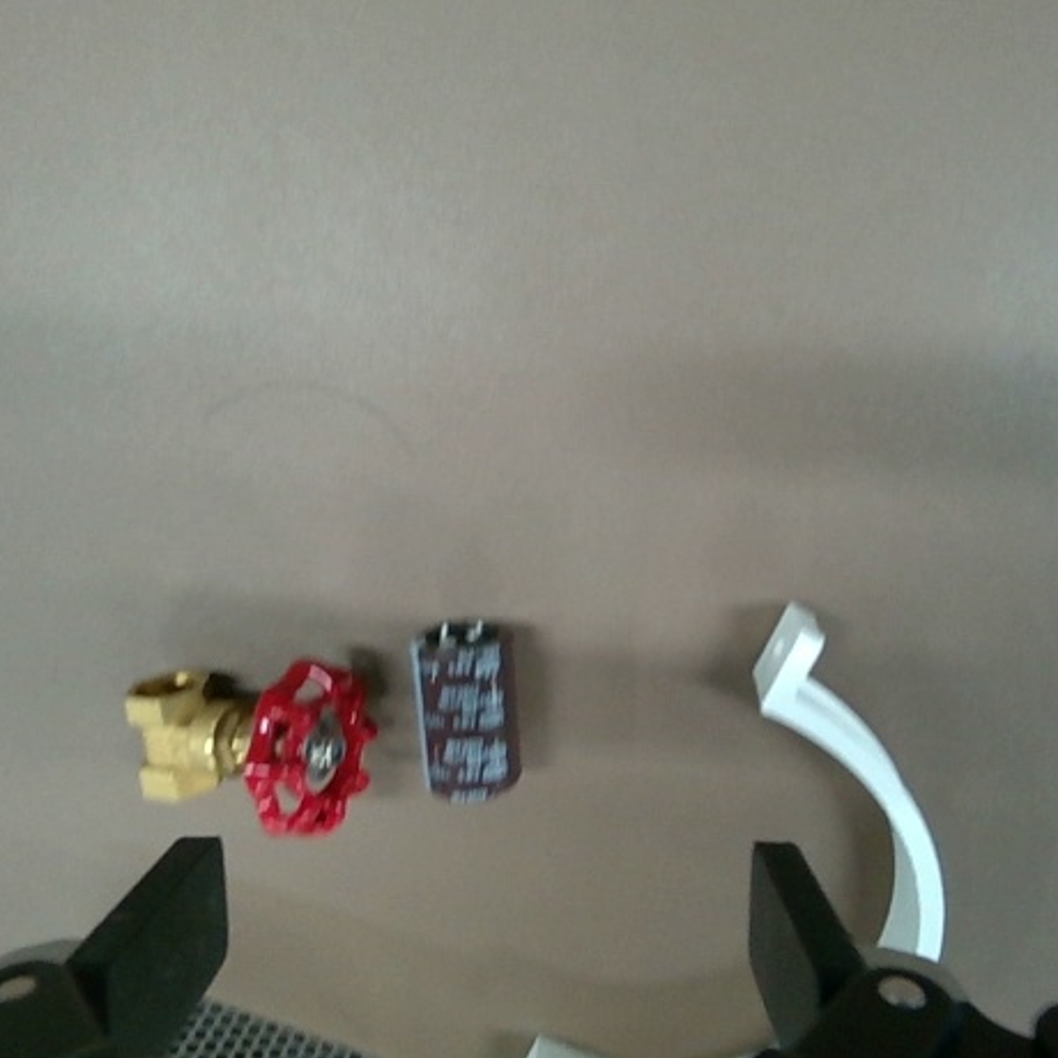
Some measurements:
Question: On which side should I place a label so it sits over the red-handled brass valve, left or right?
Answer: Left

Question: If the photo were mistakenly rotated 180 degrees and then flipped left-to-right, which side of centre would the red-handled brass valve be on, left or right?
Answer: Left

